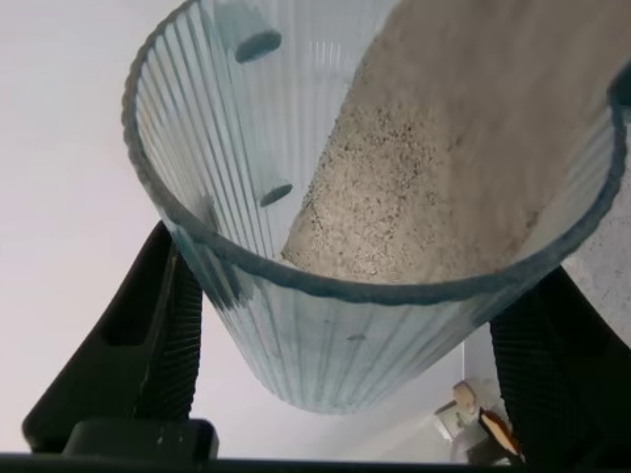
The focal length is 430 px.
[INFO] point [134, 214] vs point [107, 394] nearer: point [107, 394]
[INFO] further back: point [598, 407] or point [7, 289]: point [7, 289]
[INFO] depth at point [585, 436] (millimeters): 70
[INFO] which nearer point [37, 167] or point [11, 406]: point [37, 167]
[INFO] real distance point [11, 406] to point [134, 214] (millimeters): 258
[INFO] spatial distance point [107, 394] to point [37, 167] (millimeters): 301
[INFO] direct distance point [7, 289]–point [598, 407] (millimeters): 415
